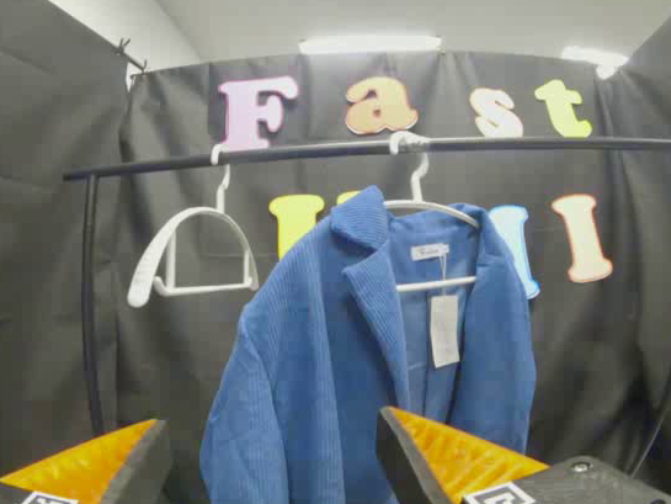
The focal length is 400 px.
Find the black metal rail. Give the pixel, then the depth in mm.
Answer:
[379,149], 526 mm

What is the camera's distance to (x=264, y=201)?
1.299 metres

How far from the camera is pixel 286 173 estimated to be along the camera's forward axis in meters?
1.313

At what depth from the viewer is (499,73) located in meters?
1.341

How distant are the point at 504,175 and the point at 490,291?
2.865 feet

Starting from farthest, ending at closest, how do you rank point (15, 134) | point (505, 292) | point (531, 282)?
point (531, 282) > point (15, 134) > point (505, 292)

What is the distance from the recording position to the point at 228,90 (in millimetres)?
1432

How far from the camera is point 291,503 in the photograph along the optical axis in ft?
1.238

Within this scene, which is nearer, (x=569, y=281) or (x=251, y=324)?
(x=251, y=324)

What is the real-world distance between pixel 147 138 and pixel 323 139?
71.8cm

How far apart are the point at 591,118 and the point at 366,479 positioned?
1.630m

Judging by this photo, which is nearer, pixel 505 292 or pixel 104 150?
pixel 505 292

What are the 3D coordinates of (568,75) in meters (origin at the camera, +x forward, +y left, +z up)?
(1.322, -1.050, 0.803)

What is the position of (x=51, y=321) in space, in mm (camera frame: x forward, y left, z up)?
(939, 832, -262)

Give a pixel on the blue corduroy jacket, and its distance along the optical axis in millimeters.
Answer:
(342,386), 405 millimeters

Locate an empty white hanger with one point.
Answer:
(195, 256)

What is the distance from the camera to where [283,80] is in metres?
1.406

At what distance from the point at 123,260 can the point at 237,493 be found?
3.806 ft

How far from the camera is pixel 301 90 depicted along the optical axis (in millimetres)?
1401

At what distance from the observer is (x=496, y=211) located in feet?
4.046
